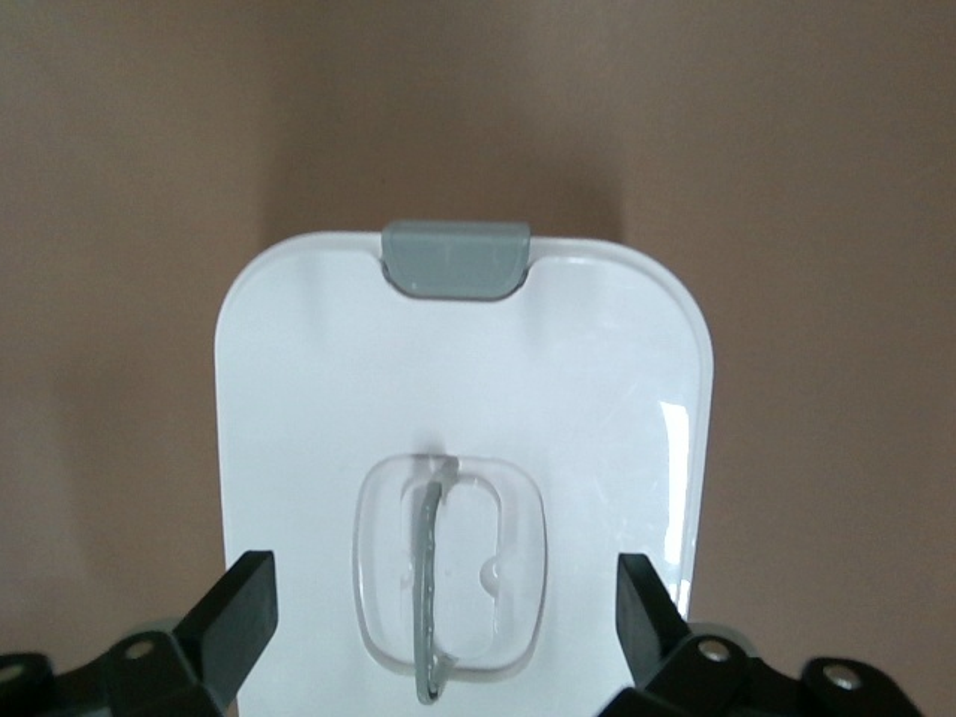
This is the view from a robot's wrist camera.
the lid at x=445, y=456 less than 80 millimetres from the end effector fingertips no
